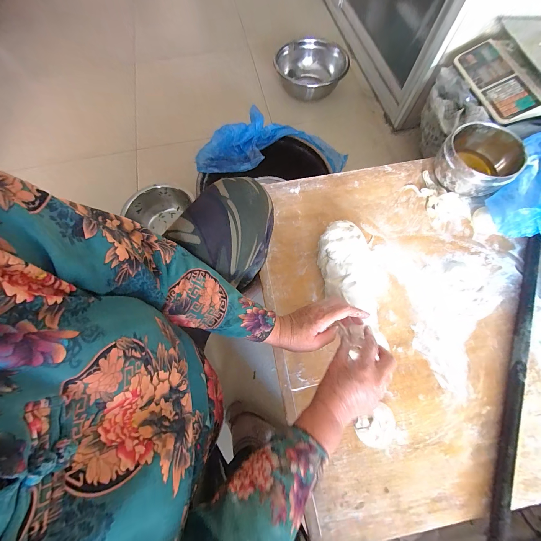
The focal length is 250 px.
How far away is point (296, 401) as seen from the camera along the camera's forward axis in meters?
0.445

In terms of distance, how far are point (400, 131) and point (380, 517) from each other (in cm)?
127.8

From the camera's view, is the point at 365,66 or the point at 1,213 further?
the point at 365,66

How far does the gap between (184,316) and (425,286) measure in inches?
18.72

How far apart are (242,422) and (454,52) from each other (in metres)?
1.293

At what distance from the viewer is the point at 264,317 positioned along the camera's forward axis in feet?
1.263

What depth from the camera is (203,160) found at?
0.762 m

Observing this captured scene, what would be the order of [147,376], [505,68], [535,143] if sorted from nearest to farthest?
1. [147,376]
2. [535,143]
3. [505,68]

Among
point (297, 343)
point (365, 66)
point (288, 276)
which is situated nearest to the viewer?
point (297, 343)

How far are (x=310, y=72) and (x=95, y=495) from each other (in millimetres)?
1523

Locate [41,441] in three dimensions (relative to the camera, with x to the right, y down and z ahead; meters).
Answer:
(-0.155, 0.115, 0.168)

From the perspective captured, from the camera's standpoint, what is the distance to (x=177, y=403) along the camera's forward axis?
0.281 meters

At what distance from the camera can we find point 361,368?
1.163 feet

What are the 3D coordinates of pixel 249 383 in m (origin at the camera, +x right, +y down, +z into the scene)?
(-0.061, 0.324, 0.713)

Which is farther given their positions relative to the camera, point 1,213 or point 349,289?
point 349,289

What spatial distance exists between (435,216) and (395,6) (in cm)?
91.7

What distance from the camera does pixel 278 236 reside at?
1.829 feet

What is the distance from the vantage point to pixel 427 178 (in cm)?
60.6

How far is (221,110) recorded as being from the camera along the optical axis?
1259 millimetres

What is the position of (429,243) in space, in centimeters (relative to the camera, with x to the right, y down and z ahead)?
(35.5, -6.2, 54.9)

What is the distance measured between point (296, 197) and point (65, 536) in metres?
0.588

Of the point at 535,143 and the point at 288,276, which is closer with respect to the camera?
the point at 288,276

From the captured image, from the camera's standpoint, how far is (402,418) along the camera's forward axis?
434mm
